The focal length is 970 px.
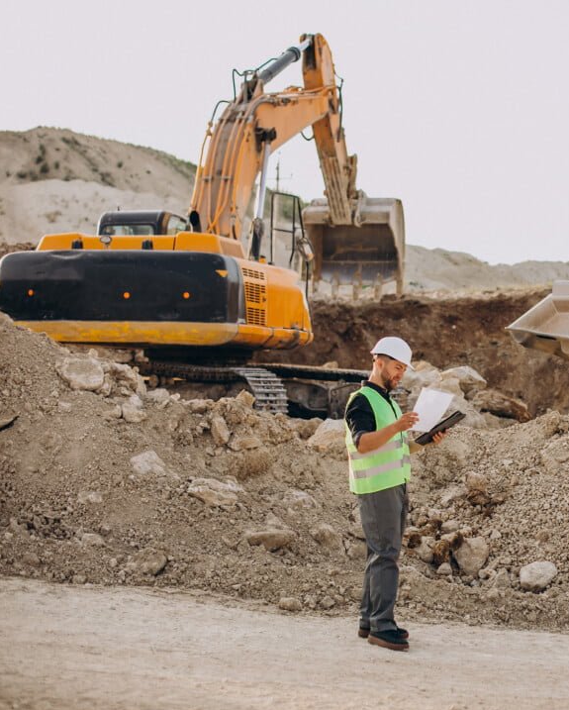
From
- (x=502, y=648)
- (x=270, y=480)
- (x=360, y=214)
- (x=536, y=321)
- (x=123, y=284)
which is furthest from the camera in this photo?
(x=360, y=214)

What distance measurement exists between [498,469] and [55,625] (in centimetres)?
386

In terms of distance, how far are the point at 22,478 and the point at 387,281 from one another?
37.4ft

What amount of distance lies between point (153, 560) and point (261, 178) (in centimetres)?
565

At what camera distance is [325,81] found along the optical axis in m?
13.0

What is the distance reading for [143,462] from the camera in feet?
20.7

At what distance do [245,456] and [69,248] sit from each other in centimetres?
435

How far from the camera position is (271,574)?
5.49 metres

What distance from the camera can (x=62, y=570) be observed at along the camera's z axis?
5.32 metres

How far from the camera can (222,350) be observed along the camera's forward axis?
10601mm

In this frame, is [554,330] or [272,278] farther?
[272,278]

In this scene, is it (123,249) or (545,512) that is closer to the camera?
(545,512)

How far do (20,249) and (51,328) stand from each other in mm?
12052

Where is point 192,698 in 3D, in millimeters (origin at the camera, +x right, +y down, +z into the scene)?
(-302, 1127, 3199)

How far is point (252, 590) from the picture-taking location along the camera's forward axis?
5365 mm

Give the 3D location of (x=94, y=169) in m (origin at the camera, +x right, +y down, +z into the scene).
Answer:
(-11.35, -11.06, 57.84)

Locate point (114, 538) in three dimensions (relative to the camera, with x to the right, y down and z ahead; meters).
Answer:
(-1.00, 1.08, 5.74)

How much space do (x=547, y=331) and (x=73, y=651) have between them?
309cm

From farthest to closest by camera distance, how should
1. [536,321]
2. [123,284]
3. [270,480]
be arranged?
1. [123,284]
2. [270,480]
3. [536,321]

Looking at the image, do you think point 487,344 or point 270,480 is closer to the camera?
point 270,480

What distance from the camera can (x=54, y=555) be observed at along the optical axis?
5.44 metres

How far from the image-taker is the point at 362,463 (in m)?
4.46

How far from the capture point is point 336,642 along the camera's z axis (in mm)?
4506
